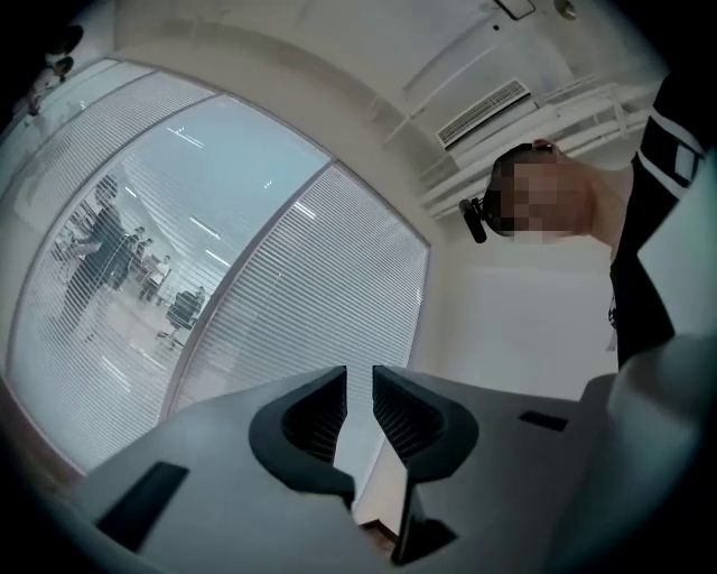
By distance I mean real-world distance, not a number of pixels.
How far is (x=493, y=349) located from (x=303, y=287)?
3.818 feet

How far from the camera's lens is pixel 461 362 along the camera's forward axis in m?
0.970

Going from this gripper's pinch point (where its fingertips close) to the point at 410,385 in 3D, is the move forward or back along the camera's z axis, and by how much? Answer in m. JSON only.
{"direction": "back", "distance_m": 0.032}

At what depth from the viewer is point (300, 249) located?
0.730 meters

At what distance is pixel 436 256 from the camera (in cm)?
136.2

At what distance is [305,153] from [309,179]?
0.223m

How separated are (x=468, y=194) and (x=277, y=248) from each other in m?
1.547

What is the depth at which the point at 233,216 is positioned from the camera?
0.573 m

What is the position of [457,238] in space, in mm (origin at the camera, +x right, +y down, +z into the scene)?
(986, -480, 1507)

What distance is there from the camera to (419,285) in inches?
45.68

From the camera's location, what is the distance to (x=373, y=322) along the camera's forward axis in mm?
877

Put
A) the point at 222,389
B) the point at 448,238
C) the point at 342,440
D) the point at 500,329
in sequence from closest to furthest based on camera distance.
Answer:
the point at 222,389 < the point at 342,440 < the point at 500,329 < the point at 448,238

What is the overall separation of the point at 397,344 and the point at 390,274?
0.423 m

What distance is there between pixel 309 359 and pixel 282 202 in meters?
0.722

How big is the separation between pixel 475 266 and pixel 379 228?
2.898 ft

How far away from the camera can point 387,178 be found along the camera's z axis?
47.68 inches

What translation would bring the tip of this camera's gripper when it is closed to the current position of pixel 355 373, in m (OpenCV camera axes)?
(-0.021, 0.367, 0.648)

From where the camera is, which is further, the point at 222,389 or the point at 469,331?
the point at 469,331

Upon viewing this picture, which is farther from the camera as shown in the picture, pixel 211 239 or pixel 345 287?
pixel 345 287

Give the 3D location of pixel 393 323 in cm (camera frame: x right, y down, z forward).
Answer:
(20.5, 21.5, 95.4)

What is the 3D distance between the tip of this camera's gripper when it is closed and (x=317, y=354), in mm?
646

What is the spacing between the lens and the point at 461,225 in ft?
5.055

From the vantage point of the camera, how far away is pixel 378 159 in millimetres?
1210

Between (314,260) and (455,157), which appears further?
(455,157)

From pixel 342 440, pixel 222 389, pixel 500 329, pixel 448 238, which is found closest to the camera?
pixel 222 389

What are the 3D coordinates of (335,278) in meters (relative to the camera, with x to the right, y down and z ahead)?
(-0.110, -0.038, 0.802)

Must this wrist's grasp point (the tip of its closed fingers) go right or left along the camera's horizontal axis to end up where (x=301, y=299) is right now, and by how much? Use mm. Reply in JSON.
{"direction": "left", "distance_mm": 247}
